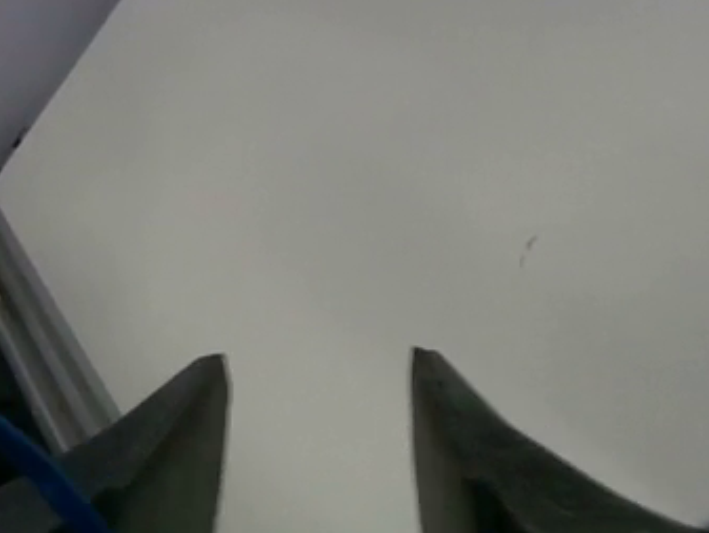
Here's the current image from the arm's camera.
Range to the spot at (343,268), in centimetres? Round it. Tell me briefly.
The camera is separated from the spot at (343,268) by 38 cm.
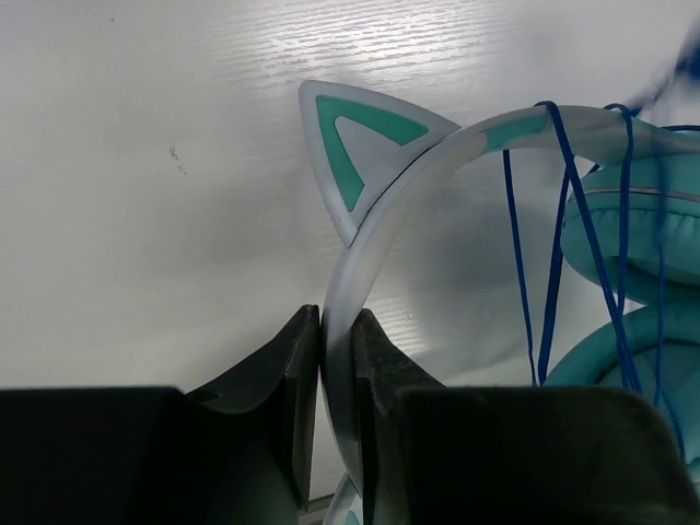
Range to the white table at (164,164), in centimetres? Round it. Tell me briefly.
The camera is separated from the white table at (164,164) by 19 cm.
